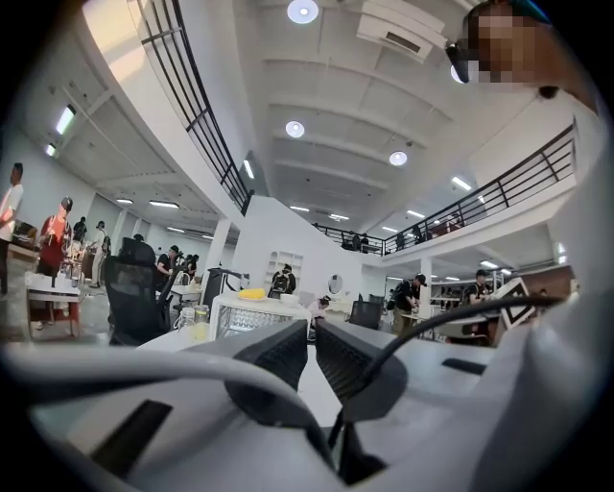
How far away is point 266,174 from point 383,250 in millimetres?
6248

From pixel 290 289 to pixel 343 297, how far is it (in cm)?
189.0

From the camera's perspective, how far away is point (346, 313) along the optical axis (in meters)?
3.819

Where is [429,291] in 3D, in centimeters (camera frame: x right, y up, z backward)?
(349.7, -128.8, -337.8)

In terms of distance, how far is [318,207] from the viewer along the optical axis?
8.509m

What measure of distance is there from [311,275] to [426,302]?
3443 mm

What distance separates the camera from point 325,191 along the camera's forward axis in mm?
7242

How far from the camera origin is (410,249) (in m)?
4.321

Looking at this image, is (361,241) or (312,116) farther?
(361,241)

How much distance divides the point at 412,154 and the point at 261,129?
18.360 feet

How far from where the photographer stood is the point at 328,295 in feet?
13.342

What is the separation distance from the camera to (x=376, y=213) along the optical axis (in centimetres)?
734.2

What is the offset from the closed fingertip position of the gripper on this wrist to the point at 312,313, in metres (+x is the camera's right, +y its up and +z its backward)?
(0.080, -1.487, -3.062)

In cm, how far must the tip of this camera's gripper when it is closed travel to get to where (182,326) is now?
75.7

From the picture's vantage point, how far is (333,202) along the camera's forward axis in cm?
790.0

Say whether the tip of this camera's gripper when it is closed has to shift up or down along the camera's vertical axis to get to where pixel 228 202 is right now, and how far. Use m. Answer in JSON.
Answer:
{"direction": "up", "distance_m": 1.189}

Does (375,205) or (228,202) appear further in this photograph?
(375,205)

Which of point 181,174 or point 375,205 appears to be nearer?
point 181,174

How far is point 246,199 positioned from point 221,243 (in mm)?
2033

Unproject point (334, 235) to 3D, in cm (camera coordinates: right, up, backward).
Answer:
(124.9, 54.5, -689.4)

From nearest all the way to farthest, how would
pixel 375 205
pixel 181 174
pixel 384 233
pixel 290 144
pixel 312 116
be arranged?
pixel 181 174 → pixel 312 116 → pixel 290 144 → pixel 375 205 → pixel 384 233

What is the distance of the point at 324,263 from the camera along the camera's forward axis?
431.0 centimetres

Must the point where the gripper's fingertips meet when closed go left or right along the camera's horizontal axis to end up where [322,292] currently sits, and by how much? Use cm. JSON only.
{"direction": "right", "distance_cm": 40.8}

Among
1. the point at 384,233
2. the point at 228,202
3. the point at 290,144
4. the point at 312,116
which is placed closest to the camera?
the point at 228,202

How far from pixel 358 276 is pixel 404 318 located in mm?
1994

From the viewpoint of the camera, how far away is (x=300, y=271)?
411.9 centimetres

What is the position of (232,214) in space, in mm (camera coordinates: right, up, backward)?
(-2080, 891, -3661)
